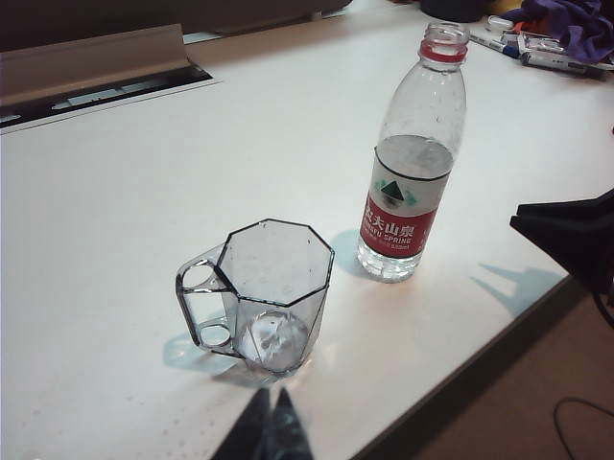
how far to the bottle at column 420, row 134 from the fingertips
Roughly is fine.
That's about 0.26 metres.
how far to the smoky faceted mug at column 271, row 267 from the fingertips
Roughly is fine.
That's about 0.24 metres.
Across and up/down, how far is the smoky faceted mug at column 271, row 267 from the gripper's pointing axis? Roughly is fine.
Shift 0.03 metres to the left and 0.11 metres down.
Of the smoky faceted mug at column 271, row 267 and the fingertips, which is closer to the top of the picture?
The smoky faceted mug at column 271, row 267 is closer to the top edge than the fingertips.
